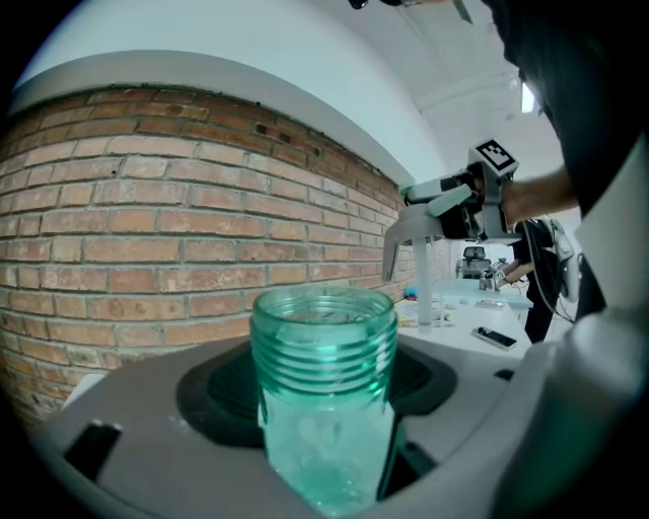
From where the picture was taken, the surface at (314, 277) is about 45 cm away.
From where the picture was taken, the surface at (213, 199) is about 28 cm away.
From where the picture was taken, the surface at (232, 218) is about 31 cm away.
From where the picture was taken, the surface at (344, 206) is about 54 cm away.
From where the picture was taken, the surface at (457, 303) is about 68 cm away.
